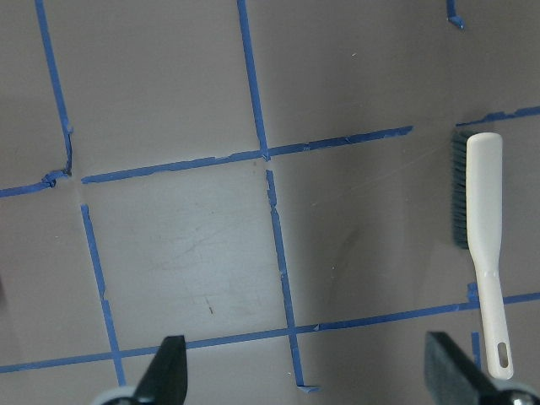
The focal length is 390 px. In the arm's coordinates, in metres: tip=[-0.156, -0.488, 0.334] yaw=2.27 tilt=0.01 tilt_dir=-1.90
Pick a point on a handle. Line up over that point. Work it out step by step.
Handle: pixel (494, 318)
Where the gripper would land: (286, 221)
Error right in the picture ≈ 0.234 m
Error up in the picture ≈ -0.105 m
Picture right, in the arm's axes = (cos(yaw), sin(yaw)) = (cos(2.27), sin(2.27)) = (-0.644, 0.765)
Picture up, in the arm's axes = (-sin(yaw), cos(yaw)) = (-0.765, -0.644)
Move = error right × picture right + error up × picture up = 0.234 × (-0.644, 0.765) + (-0.105) × (-0.765, -0.644) = (-0.070, 0.247) m
Goal = tip + move = (-0.156, -0.488) + (-0.070, 0.247) = (-0.226, -0.241) m
Distance to move = √((-0.070)² + 0.247²) = 0.257 m
Lined up before moving (within 0.02 m)? 0.257 ≥ 0.02, so no
